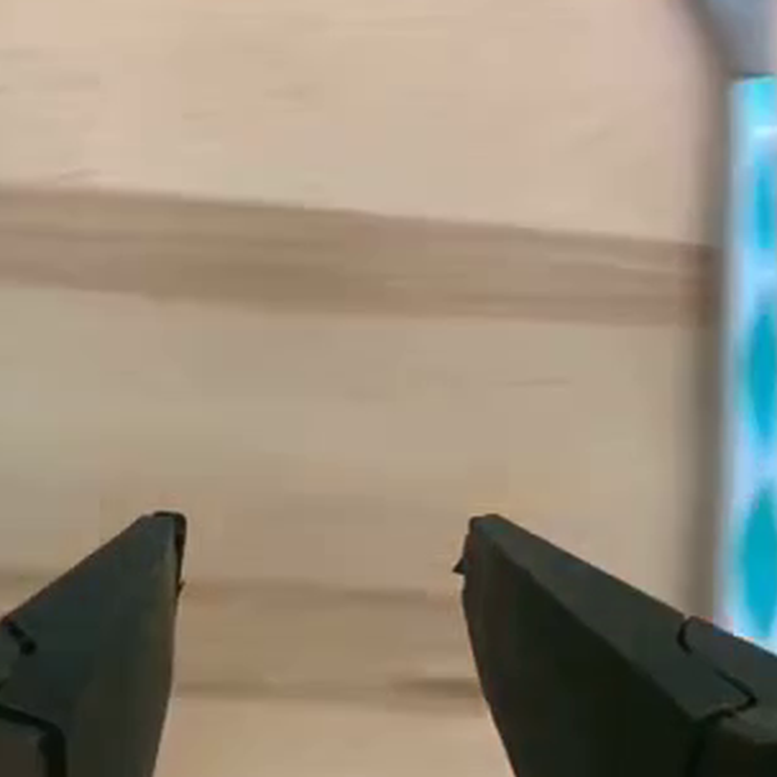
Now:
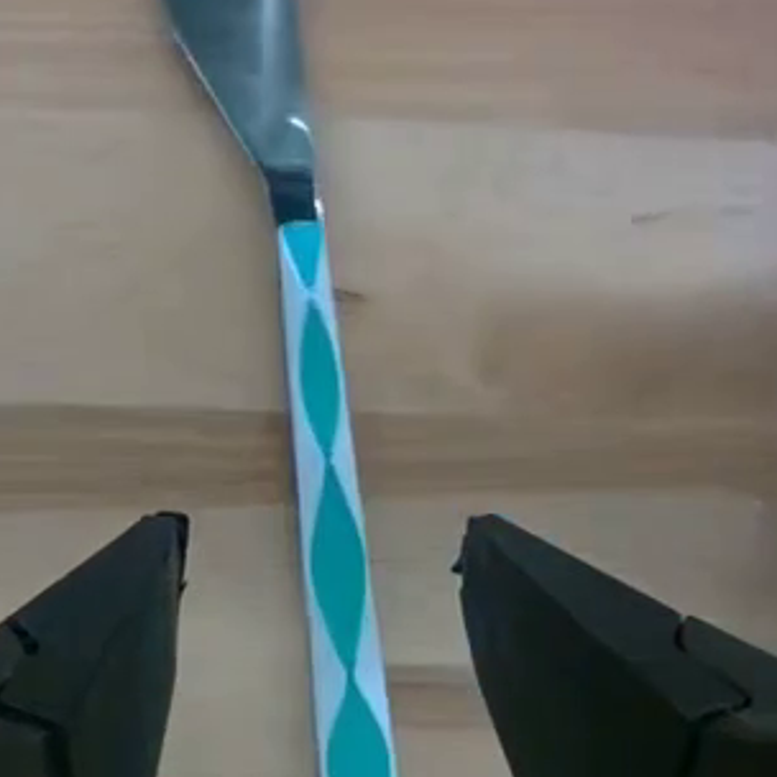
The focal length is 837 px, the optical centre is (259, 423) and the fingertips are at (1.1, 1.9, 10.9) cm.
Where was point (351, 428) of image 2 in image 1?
out of view
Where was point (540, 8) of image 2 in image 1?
out of view
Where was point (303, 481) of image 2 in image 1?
[734, 311]
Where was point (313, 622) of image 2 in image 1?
[733, 437]
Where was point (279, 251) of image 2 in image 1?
[732, 116]
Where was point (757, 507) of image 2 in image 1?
out of view
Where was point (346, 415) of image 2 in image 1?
out of view
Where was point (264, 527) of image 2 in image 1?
[680, 347]
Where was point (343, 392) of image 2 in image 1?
out of view
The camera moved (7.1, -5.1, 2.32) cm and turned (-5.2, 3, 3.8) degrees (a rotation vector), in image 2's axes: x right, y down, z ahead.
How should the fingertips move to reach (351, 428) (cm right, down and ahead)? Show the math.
In image 1: out of view, so can't triangulate
Depth ≈ 12.6 cm
Right of the camera = (x - centre x) · depth / focal length = (351 - 259) · 12.6 / 837 = 1.4 cm
Down from the camera = (y - centre y) · depth / focal length = (428 - 423) · 12.6 / 837 = 0.1 cm
From the fingertips = (right, down, depth) - fingertips = (1.4, 0.1, 12.6) - (1.1, 1.9, 10.9) = (0.3, -1.8, 1.7) cm
Would the fingertips close on that exact spot? no
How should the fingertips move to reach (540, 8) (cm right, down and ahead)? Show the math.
In image 1: out of view, so can't triangulate
Depth ≈ 12.1 cm
Right of the camera = (x - centre x) · depth / focal length = (540 - 259) · 12.1 / 837 = 4.1 cm
Down from the camera = (y - centre y) · depth / focal length = (8 - 423) · 12.1 / 837 = -6.0 cm
From the fingertips = (right, down, depth) - fingertips = (4.1, -6.0, 12.1) - (1.1, 1.9, 10.9) = (3.0, -7.9, 1.2) cm
Would the fingertips close on that exact spot? no
